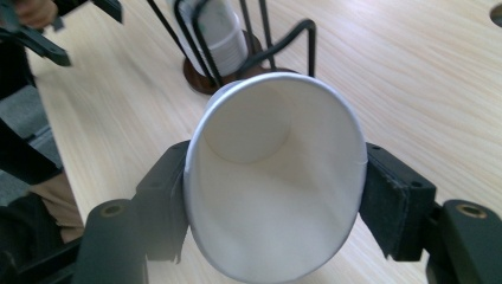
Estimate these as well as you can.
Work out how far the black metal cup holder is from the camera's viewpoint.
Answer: 6.3 inches
